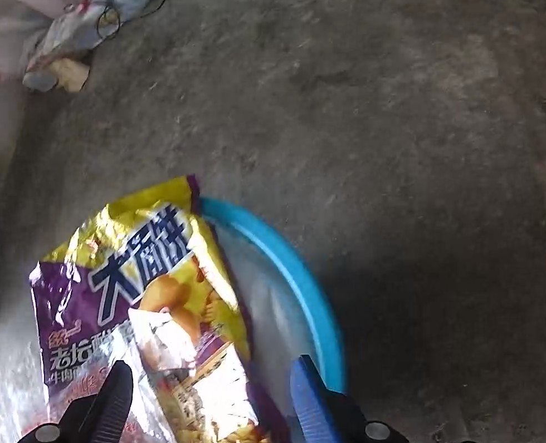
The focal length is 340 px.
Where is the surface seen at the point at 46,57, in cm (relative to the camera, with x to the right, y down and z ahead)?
(-58.8, -49.6, 73.0)

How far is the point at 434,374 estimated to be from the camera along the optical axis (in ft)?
0.99

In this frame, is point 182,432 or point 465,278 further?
point 465,278

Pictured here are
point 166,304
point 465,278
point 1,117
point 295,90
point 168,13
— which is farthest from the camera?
point 1,117

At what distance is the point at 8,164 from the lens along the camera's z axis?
0.88 m

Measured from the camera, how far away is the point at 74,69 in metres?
0.75

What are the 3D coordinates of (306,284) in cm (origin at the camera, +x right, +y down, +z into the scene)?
(1.5, 2.8, 15.3)

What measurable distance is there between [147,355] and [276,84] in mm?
422

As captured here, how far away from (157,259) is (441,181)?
31.3 centimetres

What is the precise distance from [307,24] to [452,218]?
0.36 m

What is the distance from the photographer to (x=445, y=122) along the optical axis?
0.36 m

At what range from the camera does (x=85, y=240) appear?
0.20 meters

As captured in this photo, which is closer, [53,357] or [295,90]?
[53,357]

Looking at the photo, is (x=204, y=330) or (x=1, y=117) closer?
(x=204, y=330)

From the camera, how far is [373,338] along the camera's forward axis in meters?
0.34

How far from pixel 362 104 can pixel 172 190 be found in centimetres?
31.2

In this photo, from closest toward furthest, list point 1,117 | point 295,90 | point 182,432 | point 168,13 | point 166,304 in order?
point 182,432, point 166,304, point 295,90, point 168,13, point 1,117

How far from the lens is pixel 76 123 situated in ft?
2.32

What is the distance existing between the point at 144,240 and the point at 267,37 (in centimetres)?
46.0

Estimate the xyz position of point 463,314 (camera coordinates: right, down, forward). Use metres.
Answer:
(0.201, 0.083, 0.307)

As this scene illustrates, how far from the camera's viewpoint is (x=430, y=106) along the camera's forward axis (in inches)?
14.83

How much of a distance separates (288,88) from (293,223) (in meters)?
0.20

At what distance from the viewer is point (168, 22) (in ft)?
2.14
